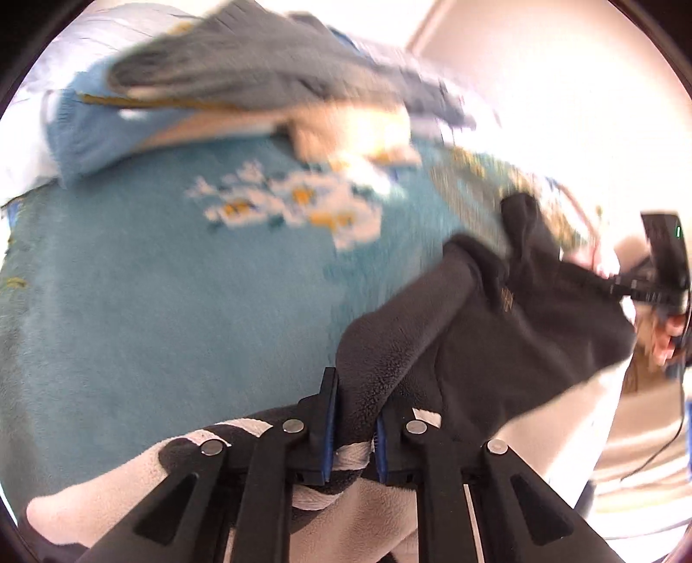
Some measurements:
[INFO] the teal blanket at x=151, y=303 camera depth: 19.4cm.
[INFO] point-to-point distance the point at x=421, y=210–the teal blanket at x=151, y=303: 36.5cm.
[INFO] farther item, the point at x=369, y=121 vs the point at x=451, y=395: The point at x=369, y=121.
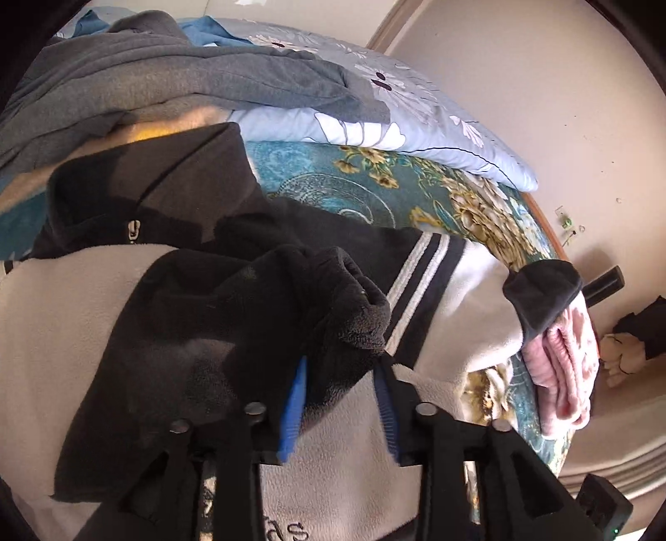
[INFO] the pale blue quilt at x=416, y=125 camera depth: 32.5cm.
[INFO] point-to-point distance the pale blue quilt at x=416, y=125–the point at x=458, y=180: 15.1cm.
[INFO] farther item, the point at x=477, y=389 vs the point at x=137, y=274: The point at x=477, y=389.
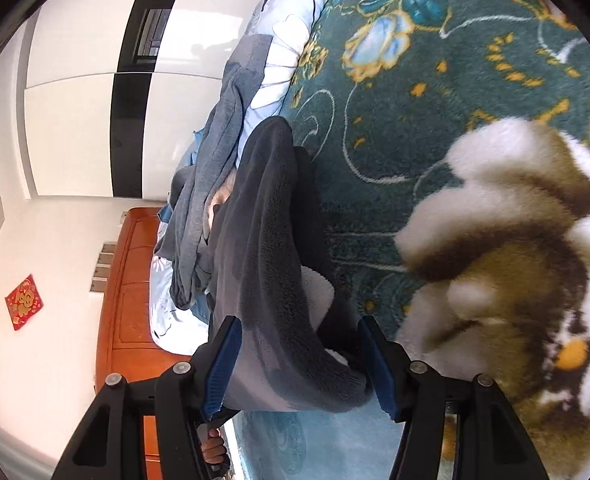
[INFO] the orange-brown wooden headboard at x=129, y=287 camera depth: 110.1cm.
[INFO] point-to-point distance the orange-brown wooden headboard at x=129, y=287–the point at x=160, y=78: 132.2cm.
[INFO] farther item, the point at x=160, y=78 vs the point at x=225, y=85: The point at x=160, y=78.
